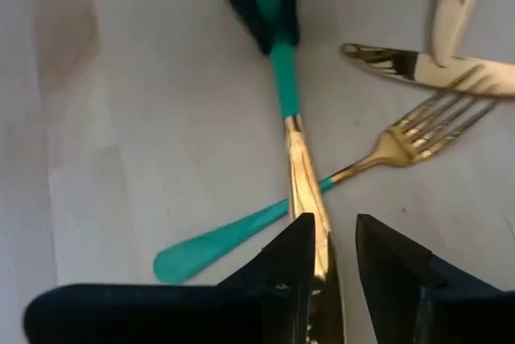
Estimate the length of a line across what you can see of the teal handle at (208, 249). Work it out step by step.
True span ≈ 7.0 cm
Endpoints: (156, 274), (286, 214)
Span in the image = √((286 - 156)² + (274 - 214)²) = 143 px
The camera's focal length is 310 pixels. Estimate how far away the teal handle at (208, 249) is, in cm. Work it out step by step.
Depth = focal length · true span / span in the image = 310 · 7.0 / 143 = 15.2 cm
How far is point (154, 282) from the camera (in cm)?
14.9
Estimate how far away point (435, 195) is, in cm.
13.7
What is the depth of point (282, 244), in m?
0.08
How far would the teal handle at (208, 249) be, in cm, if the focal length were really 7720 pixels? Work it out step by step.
Depth = focal length · true span / span in the image = 7720 · 7.0 / 143 = 377.9 cm
